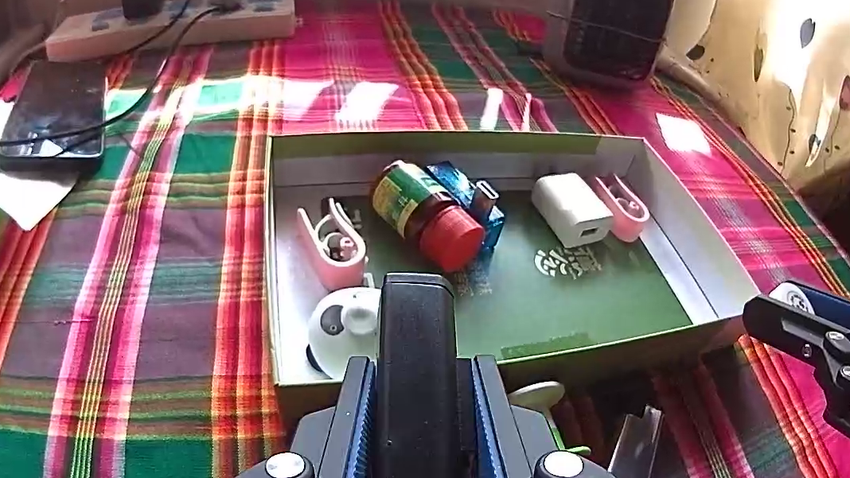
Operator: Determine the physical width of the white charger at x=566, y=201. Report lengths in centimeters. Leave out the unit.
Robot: 4.6
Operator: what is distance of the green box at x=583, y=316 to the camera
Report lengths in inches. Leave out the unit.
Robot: 9.2
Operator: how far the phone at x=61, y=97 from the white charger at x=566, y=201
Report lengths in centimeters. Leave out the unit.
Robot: 35.4
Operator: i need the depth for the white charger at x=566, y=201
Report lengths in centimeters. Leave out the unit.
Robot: 26.0
